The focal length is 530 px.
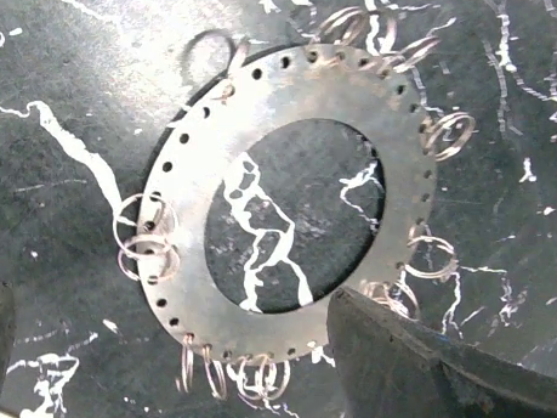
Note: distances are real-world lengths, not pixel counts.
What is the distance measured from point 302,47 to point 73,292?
12.1 cm

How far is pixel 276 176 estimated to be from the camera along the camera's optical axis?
210 millimetres

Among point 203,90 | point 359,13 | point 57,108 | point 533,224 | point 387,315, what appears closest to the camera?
point 387,315

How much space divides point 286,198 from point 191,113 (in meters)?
0.06

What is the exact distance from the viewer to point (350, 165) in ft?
0.74

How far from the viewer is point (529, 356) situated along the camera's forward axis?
0.36m

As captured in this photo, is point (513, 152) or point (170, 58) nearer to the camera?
point (170, 58)

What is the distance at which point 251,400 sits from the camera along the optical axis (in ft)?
0.82

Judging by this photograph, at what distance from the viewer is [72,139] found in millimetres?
163

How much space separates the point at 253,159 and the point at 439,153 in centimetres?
9.4

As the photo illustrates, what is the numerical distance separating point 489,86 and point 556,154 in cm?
6.8

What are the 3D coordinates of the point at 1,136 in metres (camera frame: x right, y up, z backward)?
(-0.085, 0.023, -0.151)

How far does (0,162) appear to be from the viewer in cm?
15.3

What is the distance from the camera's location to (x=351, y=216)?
9.39 inches

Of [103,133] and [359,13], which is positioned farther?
[359,13]

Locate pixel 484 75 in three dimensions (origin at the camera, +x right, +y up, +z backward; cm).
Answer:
(8.7, 5.7, -24.7)

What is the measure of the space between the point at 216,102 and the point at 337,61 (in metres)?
0.05

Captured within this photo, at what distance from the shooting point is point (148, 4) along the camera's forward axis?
16.1cm

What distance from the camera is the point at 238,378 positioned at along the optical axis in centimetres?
24.1

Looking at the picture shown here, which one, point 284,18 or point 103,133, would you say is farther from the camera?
point 284,18

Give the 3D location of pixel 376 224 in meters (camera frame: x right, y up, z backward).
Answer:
(0.043, -0.007, -0.248)

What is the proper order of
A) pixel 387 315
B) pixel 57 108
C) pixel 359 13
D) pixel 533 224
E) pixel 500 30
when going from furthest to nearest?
pixel 533 224 > pixel 500 30 > pixel 359 13 > pixel 57 108 > pixel 387 315

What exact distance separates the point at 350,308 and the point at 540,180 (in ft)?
0.66
